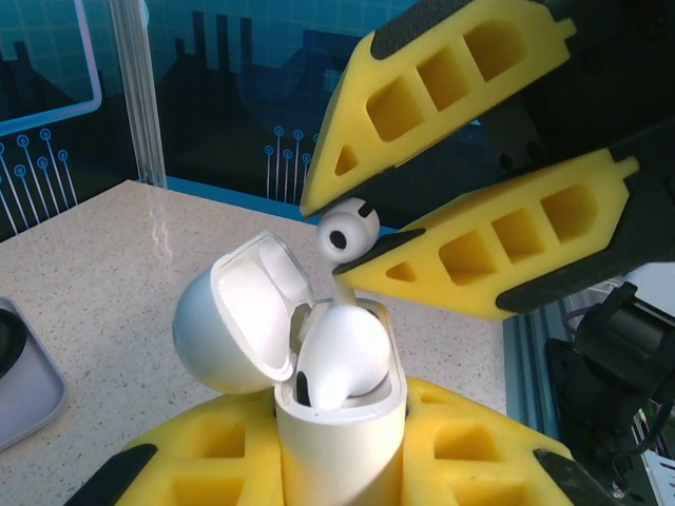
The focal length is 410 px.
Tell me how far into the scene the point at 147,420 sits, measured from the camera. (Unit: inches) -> 15in
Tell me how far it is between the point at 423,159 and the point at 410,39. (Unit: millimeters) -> 613mm
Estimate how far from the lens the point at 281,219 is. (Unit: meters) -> 0.72m
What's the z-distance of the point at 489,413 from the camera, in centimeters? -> 7cm
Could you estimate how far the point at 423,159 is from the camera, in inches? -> 26in
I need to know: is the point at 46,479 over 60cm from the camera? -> no
